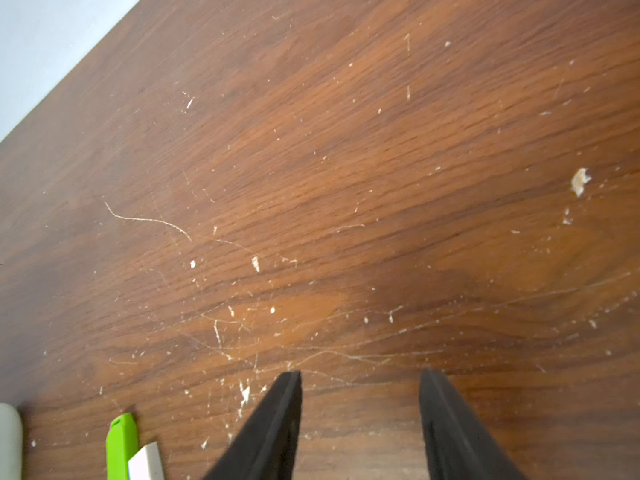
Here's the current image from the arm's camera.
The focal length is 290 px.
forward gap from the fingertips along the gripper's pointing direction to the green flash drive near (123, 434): 4.7 cm.
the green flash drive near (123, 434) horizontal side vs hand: Left.
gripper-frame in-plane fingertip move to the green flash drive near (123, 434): Left by 15.1 cm; down by 10.9 cm.
